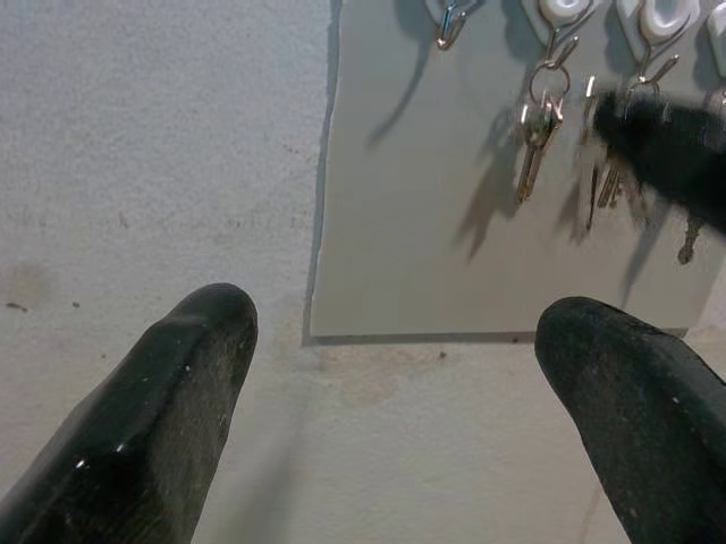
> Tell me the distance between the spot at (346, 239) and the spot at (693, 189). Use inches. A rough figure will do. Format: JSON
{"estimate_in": 6}
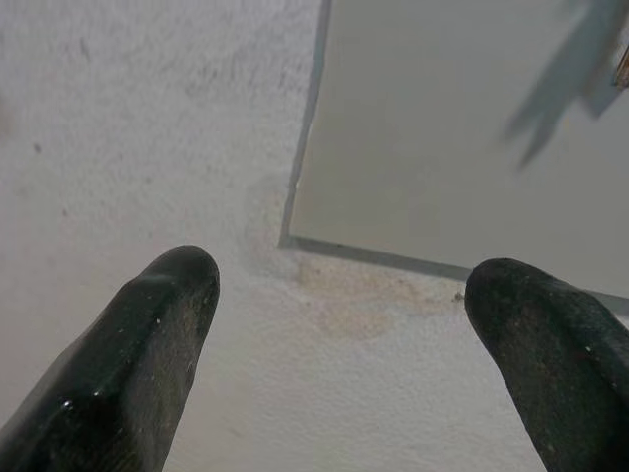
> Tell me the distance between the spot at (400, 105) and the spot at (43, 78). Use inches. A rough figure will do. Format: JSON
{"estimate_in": 6}
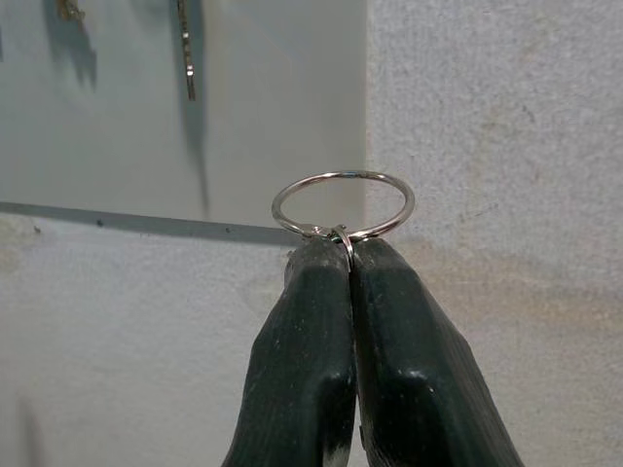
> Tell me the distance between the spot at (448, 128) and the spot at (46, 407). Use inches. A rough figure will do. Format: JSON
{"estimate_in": 15}
